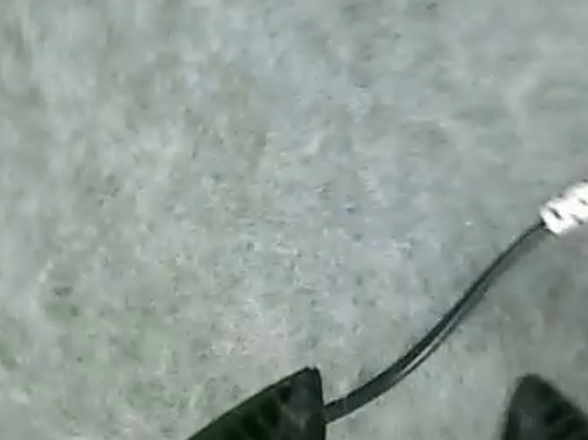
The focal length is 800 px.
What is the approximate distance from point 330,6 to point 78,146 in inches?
2.82

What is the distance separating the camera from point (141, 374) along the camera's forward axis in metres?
0.223

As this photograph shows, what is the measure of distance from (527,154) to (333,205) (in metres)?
0.054

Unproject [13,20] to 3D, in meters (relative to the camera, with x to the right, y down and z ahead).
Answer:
(-0.065, -0.047, 0.199)

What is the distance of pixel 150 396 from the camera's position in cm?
22.5

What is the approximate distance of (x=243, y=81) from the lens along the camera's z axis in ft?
0.670

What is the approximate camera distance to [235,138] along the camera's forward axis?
20.8 centimetres

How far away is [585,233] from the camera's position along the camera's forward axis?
8.65 inches

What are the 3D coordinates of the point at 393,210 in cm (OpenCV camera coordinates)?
(2.7, -0.3, 21.5)

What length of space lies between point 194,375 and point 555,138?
4.67 inches

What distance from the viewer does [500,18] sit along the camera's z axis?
0.203 meters

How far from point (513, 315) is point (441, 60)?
0.076 metres

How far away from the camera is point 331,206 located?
0.700ft

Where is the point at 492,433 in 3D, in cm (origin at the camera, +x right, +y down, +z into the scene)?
(6.0, 6.5, 23.5)

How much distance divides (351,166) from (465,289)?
4.9cm

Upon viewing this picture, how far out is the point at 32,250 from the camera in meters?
0.213

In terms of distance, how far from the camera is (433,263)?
0.219 m
